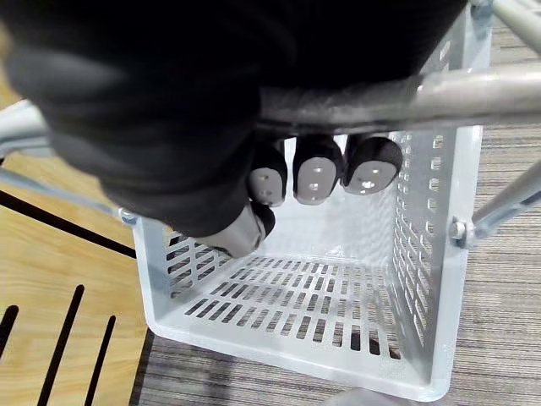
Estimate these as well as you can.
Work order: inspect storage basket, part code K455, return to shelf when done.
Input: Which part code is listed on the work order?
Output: The part code listed is K455.
Input: How much greater is the camera distance to the surface at column 536, row 260 than to the spot near column 397, row 98?
Output: Along the optical axis, the surface at column 536, row 260 is offset behind the spot near column 397, row 98 by 18 inches.
Input: What is the distance between the camera and the surface at column 527, row 30?
Output: The surface at column 527, row 30 has a depth from the camera of 3 inches.
Input: The surface at column 211, row 356 and the surface at column 467, row 367: which one is nearer to the camera?
Output: Of the two, the surface at column 211, row 356 and the surface at column 467, row 367, the one nearest the camera is the surface at column 467, row 367.
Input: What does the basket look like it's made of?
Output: The basket looks like it's made of plastic.
Input: Please tell me the depth of the surface at column 86, row 156 as seen from the camera.
Output: The image puts the surface at column 86, row 156 at a depth of 2 inches.
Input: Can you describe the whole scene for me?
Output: A dark robotic hand with grey fingertips is at a pale bar above an empty, light-coloured basket with slotted sides and bottom. The basket sits over a grey, streaked floor. On the left is a light wood-coloured surface with dark slots or lines.
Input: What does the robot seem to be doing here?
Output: Gripping a bar above a basket
